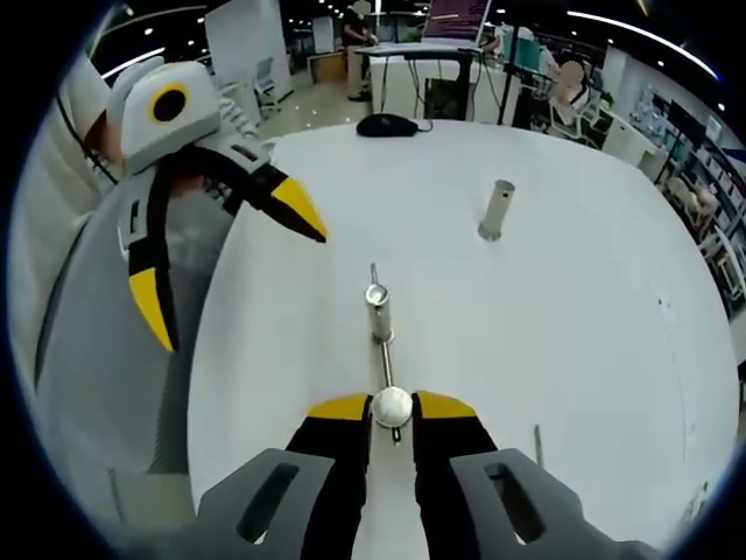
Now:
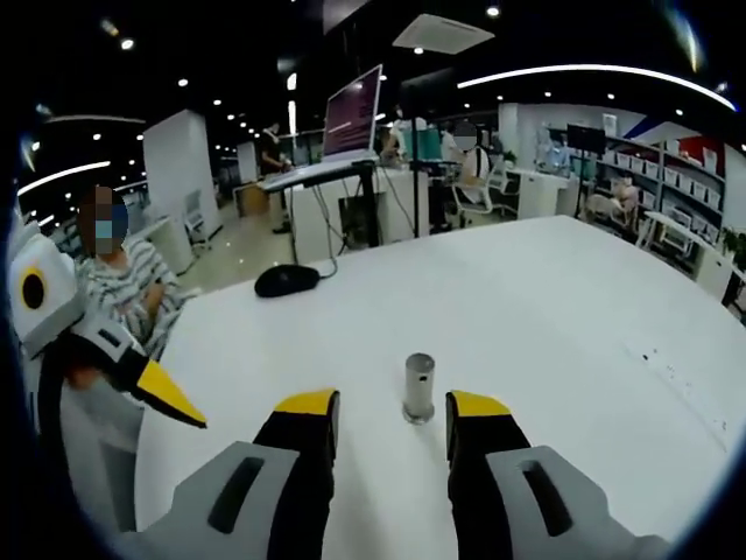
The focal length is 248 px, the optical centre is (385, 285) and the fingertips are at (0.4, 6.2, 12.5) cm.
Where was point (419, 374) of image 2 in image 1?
[503, 191]
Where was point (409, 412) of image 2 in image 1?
[484, 230]
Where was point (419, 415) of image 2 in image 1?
[491, 234]
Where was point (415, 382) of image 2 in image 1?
[497, 198]
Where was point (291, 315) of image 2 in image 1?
[389, 154]
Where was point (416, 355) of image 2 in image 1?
[502, 180]
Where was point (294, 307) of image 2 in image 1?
[392, 148]
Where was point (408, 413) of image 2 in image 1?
[483, 231]
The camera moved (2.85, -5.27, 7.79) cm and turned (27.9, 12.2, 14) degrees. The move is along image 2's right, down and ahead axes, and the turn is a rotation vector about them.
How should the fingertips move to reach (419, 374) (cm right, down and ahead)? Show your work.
Match in image 1: (503, 191)
Lens distortion: too large to triangulate
Estimated depth ≈ 14.8 cm
Right of the camera ≈ 2.2 cm
Down from the camera ≈ 5.6 cm
From the fingertips = (right, down, depth) − fingertips = (2.2, 5.6, 14.8) − (0.4, 6.2, 12.5) = (1.8, -0.6, 2.3) cm
Is that point where the fingertips would close? no
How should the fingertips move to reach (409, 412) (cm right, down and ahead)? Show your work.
Match in image 1: (484, 230)
Lens distortion: too large to triangulate
Estimated depth ≈ 17.8 cm
Right of the camera ≈ 1.9 cm
Down from the camera ≈ 10.1 cm
From the fingertips = (right, down, depth) − fingertips = (1.9, 10.1, 17.8) − (0.4, 6.2, 12.5) = (1.5, 3.9, 5.3) cm
Is that point where the fingertips would close? no
